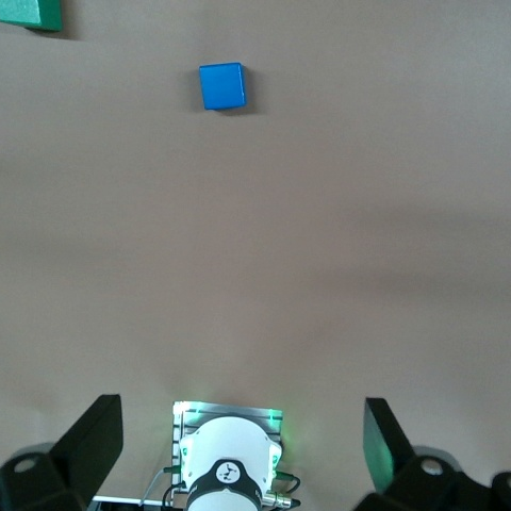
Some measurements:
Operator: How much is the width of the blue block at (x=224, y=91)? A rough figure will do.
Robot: Close to 51 mm.
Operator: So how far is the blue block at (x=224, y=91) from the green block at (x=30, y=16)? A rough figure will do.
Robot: approx 229 mm
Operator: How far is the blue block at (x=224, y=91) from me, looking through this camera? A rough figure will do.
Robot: It's about 493 mm away.
